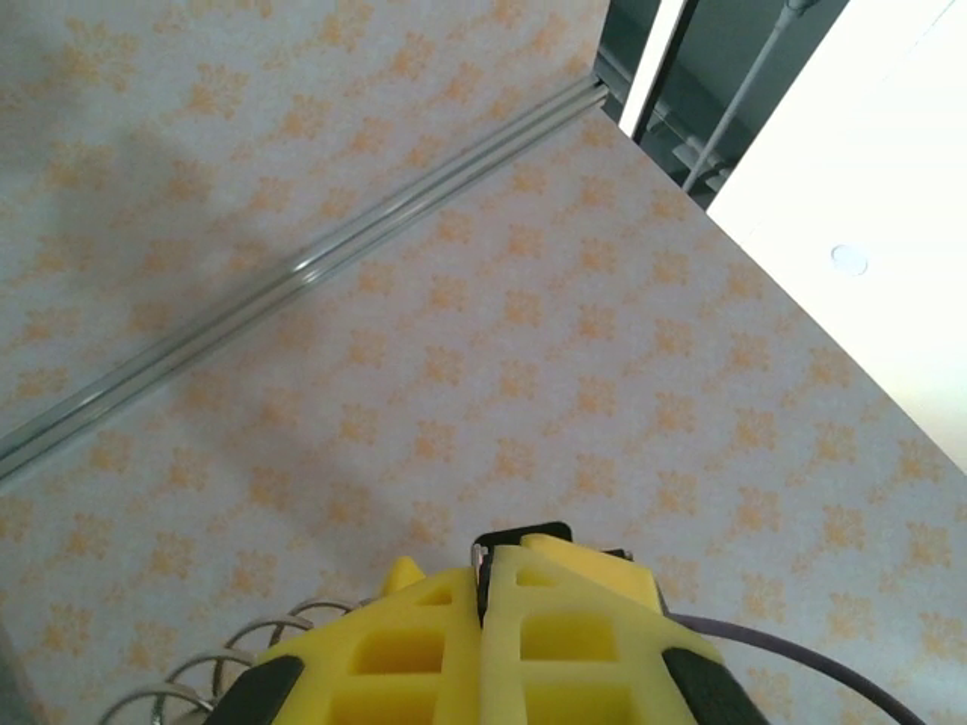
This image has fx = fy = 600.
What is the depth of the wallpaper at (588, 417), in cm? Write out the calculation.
Actual span ≈ 93.3 cm
Edge pixels: (117, 417), (907, 418)
Apparent span = √((907 − 117)² + (418 − 417)²) = 790 px
Distance from the camera = focal length × actual span ÷ apparent span = 600 × 93.3 ÷ 790 = 70.9 cm
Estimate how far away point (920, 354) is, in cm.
203.4
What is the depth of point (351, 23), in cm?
50.5
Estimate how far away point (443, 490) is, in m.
0.679
